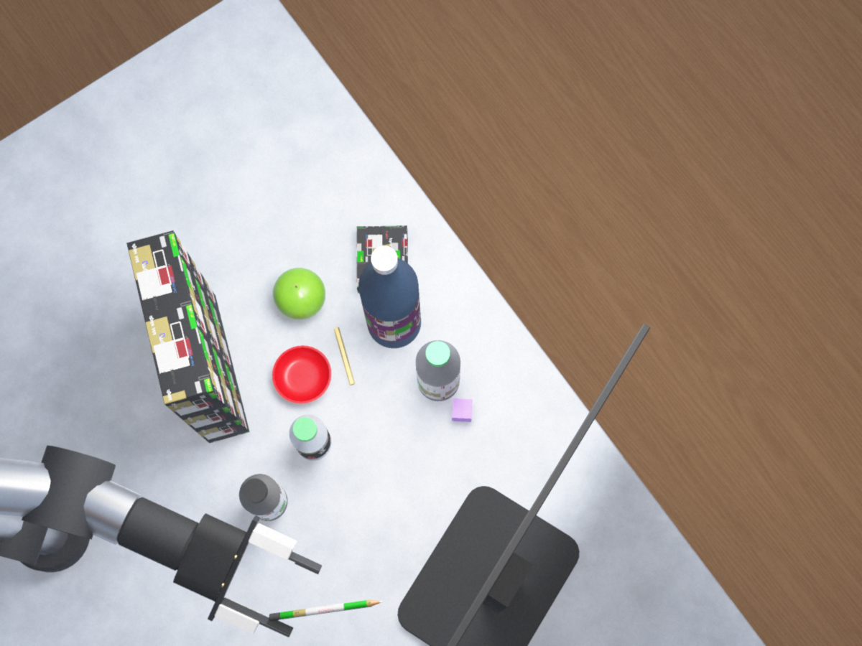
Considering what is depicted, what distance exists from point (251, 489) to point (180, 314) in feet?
0.83

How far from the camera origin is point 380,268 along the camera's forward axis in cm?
148.6

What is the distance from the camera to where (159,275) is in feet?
4.91

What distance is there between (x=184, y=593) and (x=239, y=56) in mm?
780

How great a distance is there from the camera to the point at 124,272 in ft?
5.91

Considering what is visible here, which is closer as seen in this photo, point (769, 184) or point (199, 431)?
point (199, 431)

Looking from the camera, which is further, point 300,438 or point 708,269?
point 708,269

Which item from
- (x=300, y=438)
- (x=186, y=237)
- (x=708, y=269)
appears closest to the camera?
(x=300, y=438)

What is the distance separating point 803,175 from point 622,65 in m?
0.45

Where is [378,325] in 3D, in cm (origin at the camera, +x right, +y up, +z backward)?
(-6.9, -0.3, -165.9)

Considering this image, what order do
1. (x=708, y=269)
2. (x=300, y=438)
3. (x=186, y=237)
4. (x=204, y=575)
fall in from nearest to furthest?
1. (x=204, y=575)
2. (x=300, y=438)
3. (x=186, y=237)
4. (x=708, y=269)

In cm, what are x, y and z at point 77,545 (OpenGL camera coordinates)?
(-46.5, -29.3, -167.3)

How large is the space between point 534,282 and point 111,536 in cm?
142.2

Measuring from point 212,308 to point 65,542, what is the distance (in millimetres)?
363

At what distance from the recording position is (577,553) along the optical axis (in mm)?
1688

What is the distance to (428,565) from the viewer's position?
1687 mm

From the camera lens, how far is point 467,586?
1679 millimetres

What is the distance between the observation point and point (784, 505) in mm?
2505

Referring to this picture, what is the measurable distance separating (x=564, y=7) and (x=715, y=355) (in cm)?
83.2

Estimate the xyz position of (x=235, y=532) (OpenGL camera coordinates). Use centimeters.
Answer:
(-20.9, -22.4, -136.1)

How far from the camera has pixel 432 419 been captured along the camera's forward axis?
174.5 cm

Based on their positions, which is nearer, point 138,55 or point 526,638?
point 526,638

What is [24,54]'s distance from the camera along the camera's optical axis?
276.4cm
